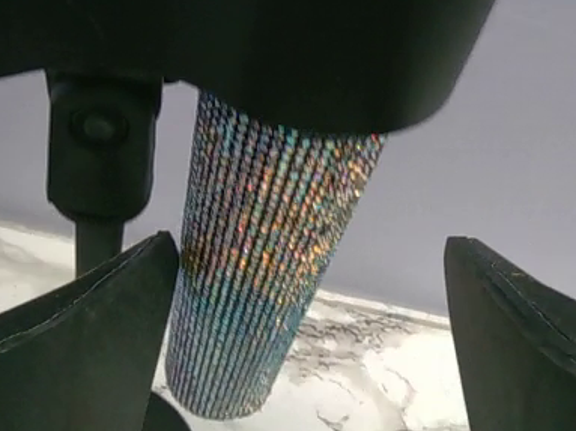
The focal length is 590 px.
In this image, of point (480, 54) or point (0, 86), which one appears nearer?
point (480, 54)

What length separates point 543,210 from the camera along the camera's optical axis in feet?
1.132

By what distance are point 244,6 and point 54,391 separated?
6.2 cm

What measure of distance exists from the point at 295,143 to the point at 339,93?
19 millimetres

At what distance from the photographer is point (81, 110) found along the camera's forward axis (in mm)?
107

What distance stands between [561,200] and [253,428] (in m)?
0.227

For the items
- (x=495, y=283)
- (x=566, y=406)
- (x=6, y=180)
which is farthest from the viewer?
(x=6, y=180)

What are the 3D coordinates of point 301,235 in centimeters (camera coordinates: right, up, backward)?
(0.3, -0.4, -12.4)

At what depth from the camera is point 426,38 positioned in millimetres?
80

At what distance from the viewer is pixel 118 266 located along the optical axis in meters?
0.123

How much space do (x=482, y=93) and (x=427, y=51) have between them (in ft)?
0.731

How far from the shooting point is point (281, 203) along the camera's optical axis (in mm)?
115

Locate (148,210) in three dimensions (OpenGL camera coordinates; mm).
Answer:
(-89, 3, -389)

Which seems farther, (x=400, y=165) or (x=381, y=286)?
(x=381, y=286)

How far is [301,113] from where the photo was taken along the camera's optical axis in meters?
0.088

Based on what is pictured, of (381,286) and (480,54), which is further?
(381,286)

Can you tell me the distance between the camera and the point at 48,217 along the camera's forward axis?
0.404m

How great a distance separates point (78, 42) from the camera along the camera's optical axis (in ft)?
0.281

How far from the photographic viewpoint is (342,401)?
0.378 meters

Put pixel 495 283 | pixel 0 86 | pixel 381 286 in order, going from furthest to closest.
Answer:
pixel 381 286
pixel 0 86
pixel 495 283

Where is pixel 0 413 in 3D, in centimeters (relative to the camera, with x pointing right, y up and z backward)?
(-3.5, -2.4, -7.7)

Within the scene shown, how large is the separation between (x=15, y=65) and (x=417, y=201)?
0.958 ft
